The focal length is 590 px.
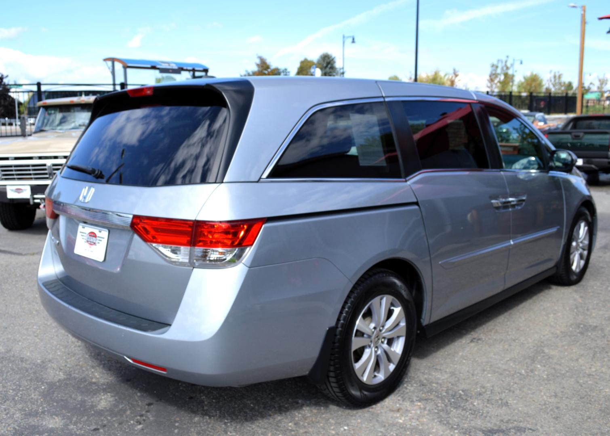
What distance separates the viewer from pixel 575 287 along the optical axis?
5469 millimetres

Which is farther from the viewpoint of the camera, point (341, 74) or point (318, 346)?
point (341, 74)

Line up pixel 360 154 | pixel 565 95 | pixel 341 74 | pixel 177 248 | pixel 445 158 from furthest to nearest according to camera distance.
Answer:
pixel 565 95, pixel 341 74, pixel 445 158, pixel 360 154, pixel 177 248

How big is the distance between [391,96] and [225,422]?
201cm

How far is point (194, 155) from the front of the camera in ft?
8.72

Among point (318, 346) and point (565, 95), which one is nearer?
point (318, 346)

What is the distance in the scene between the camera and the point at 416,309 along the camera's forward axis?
3.48m

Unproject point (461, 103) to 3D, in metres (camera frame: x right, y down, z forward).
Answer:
(1.05, -0.77, 4.00)

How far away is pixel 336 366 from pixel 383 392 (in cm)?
47

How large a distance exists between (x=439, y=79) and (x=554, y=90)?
793 inches

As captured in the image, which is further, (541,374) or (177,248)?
(541,374)

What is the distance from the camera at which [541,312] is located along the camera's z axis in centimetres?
479

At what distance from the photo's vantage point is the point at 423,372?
363 centimetres

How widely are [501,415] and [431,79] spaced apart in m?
50.9

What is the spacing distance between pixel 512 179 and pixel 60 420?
3.23 meters

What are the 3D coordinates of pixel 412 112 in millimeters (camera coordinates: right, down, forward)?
(639, -629, 3523)

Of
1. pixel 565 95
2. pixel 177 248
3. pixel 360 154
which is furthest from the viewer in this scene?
pixel 565 95

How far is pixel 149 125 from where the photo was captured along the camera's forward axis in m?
2.96

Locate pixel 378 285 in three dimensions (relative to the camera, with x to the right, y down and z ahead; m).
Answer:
(0.38, 0.35, 3.05)

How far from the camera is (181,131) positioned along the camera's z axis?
9.15ft

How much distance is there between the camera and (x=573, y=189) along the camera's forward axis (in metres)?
5.10

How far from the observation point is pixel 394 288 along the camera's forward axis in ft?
10.4

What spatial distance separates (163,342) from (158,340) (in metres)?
0.03
